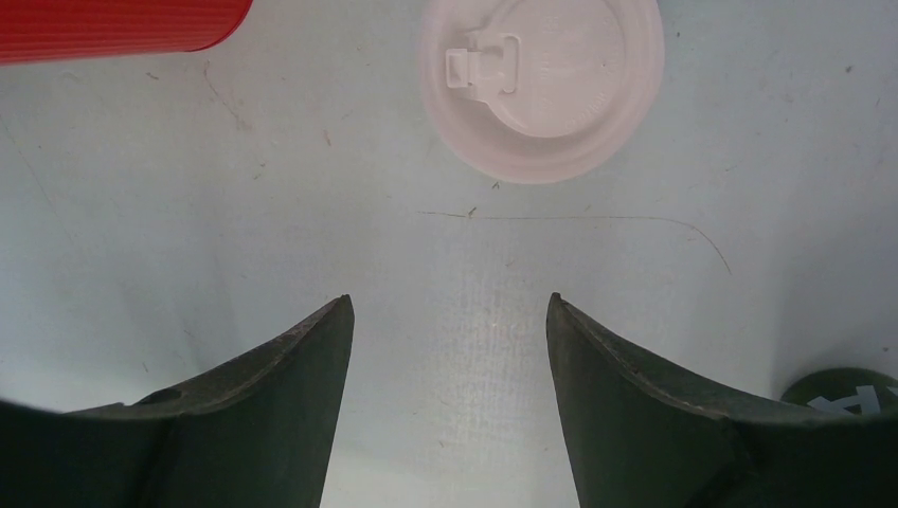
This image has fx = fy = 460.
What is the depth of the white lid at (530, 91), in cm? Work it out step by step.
True span ≈ 9.7 cm
Opposite edges: (423, 91), (657, 91)
Span in the image = 657 - 423 = 234 px
Distance = focal length · true span / span in the image = 460 · 9.7 / 234 = 19.1 cm
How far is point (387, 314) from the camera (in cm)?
29.4
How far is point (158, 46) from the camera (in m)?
0.200
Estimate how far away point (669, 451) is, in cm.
6.6
